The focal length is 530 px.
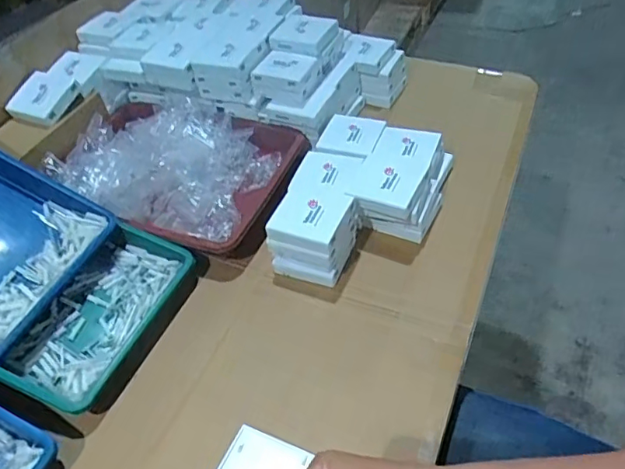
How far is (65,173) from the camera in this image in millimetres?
756

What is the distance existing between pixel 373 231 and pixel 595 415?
0.930 meters

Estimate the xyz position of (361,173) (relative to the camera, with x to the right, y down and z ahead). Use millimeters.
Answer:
(65, -81, 696)

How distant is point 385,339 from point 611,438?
954 mm

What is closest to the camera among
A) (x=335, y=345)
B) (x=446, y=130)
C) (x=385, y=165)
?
(x=335, y=345)

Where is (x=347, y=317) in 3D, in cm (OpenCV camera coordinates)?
(4.3, 10.0, 63.6)

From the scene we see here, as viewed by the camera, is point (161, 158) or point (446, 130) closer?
point (161, 158)

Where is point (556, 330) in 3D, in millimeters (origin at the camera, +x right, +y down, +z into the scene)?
(663, 261, 1433)

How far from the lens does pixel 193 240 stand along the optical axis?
2.246 feet

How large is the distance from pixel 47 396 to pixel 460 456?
43.3cm

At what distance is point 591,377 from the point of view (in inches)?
52.50

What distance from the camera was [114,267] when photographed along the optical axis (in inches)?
27.03

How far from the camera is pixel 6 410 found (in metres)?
0.541

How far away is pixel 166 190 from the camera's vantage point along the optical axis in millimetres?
770

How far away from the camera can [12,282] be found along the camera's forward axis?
631mm

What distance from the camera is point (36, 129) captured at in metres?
0.768

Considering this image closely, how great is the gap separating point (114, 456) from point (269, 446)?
0.173 m

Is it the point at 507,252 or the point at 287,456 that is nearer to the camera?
the point at 287,456

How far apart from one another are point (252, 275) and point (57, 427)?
0.278 metres

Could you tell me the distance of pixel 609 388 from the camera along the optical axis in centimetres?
131.0

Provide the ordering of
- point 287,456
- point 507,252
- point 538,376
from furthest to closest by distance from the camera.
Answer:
point 507,252 > point 538,376 > point 287,456

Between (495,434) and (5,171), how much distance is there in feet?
2.222

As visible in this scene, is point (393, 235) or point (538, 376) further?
point (538, 376)
